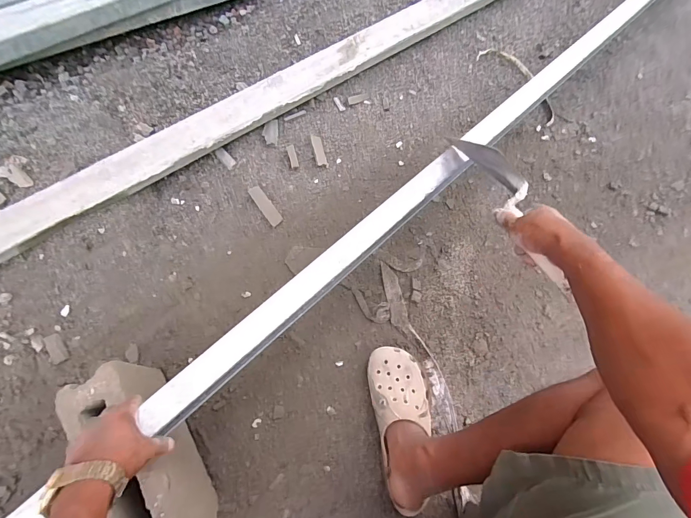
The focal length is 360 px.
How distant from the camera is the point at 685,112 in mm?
1025

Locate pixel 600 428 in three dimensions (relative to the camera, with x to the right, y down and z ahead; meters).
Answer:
(0.293, 0.195, 0.415)

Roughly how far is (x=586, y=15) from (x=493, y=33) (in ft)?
1.165

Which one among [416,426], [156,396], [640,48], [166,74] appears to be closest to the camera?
[156,396]

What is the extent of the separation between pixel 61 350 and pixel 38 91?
0.605 meters

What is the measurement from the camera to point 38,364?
0.732 meters

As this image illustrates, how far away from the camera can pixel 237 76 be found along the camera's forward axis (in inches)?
36.89

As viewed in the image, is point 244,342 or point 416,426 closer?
point 244,342

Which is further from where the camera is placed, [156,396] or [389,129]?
[389,129]

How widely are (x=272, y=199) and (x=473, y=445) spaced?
25.16 inches

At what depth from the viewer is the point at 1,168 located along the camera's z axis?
0.781 meters

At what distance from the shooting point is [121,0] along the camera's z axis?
82.6cm

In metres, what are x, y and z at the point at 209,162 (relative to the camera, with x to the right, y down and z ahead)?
(-0.334, -0.238, 0.892)

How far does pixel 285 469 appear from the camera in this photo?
0.696 meters

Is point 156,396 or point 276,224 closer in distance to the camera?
point 156,396

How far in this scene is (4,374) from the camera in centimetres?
71.8

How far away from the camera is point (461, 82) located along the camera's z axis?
105.5cm

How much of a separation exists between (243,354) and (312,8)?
950mm

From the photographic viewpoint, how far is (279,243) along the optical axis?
82.6cm

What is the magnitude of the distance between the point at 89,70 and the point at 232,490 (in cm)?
101.5

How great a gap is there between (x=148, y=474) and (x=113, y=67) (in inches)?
36.35

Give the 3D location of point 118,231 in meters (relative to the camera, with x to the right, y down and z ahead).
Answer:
(-0.492, -0.059, 0.785)

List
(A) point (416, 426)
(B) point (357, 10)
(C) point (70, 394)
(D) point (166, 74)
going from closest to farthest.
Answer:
(C) point (70, 394), (A) point (416, 426), (D) point (166, 74), (B) point (357, 10)
